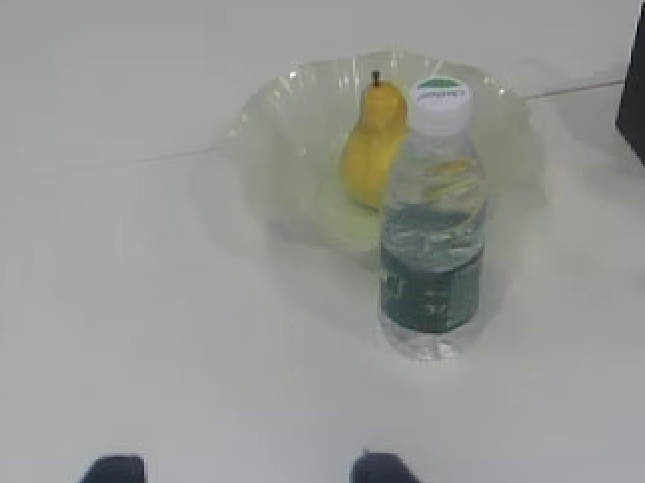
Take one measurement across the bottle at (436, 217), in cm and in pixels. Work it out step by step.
Physical span: about 5.4 cm
Endpoints: (384, 214), (484, 220)
Apparent span = sqrt((484 - 384)^2 + (220 - 214)^2) = 100 px
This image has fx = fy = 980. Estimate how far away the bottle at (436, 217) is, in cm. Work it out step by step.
Distance = focal length * physical span / apparent span = 980 * 5.4 / 100 = 52.9 cm
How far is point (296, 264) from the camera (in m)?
0.68
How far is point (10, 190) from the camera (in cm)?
76.9
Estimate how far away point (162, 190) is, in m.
0.75
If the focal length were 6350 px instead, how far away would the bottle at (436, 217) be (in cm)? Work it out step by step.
Distance = focal length * physical span / apparent span = 6350 * 5.4 / 100 = 342.9 cm
